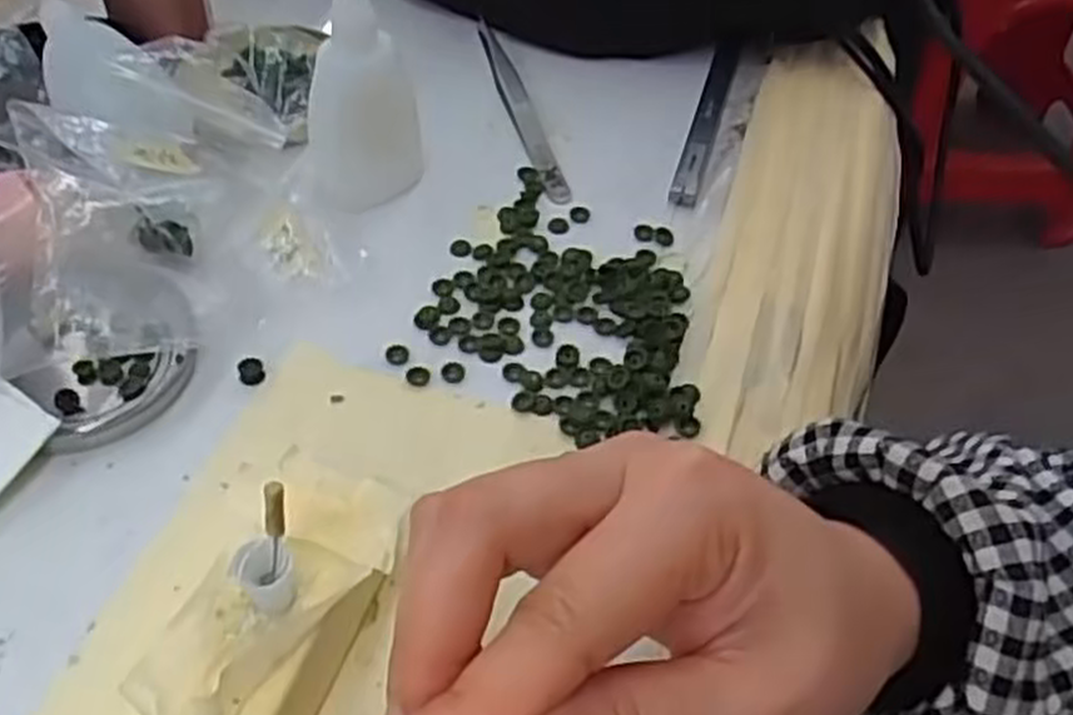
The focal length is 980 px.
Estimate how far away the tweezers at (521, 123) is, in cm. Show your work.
Edges: (482, 23), (564, 205)
True size across the line of sight ≈ 8.9 cm
Apparent size = √((564 - 482)² + (205 - 23)²) = 200 px
Depth = focal length × true size / apparent size = 980 × 8.9 / 200 = 43.6 cm
